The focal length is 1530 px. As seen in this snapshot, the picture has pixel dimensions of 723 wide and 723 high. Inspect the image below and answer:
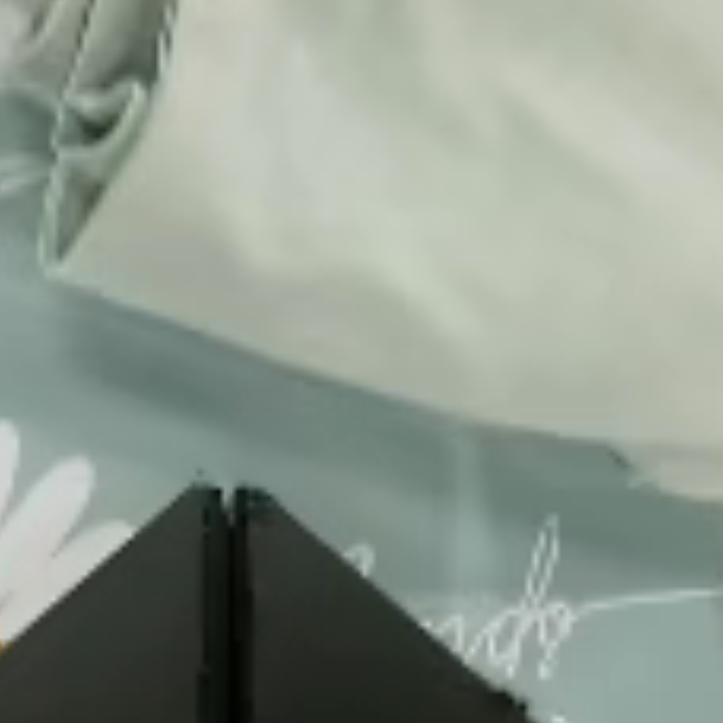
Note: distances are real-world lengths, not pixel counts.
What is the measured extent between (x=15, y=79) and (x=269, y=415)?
105 millimetres

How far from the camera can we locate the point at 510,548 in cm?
42.8

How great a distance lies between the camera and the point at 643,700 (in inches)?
17.83

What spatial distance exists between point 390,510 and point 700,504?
11.2 cm

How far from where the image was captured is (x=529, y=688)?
0.430m

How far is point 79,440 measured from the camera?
14.10 inches

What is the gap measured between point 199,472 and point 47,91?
100 mm

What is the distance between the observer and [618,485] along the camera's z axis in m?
0.449

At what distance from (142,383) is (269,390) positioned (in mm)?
35

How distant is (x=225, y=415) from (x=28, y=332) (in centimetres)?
5.6

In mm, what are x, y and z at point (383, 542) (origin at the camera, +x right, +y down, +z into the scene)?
(6, 48, 405)

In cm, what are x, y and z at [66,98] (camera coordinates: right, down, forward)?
(-6.9, -6.2, 35.3)

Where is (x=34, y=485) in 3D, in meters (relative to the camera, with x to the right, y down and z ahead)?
(-0.076, 0.029, 0.352)

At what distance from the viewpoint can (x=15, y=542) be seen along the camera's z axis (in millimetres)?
349

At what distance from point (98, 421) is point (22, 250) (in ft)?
0.147

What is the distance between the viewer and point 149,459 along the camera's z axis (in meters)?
0.368

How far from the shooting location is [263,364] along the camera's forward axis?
38.6 centimetres

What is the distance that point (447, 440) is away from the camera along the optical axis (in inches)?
16.39
